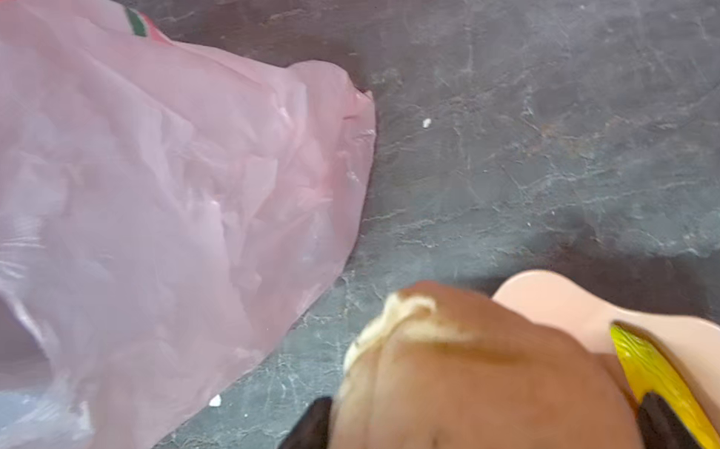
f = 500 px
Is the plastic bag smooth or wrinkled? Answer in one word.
Wrinkled
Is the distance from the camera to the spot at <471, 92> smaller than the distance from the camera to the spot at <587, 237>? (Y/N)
N
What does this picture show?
A rounded tan object with a cream-coloured patch is between dark gripper fingers above a dark grey surface, with a pink plastic bag on the left and a wavy-edged pale pink tray holding a shiny yellow item on the right.
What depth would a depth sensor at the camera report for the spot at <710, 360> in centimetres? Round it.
22
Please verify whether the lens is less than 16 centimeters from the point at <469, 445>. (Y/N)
Y
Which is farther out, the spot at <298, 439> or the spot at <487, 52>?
spot at <487, 52>
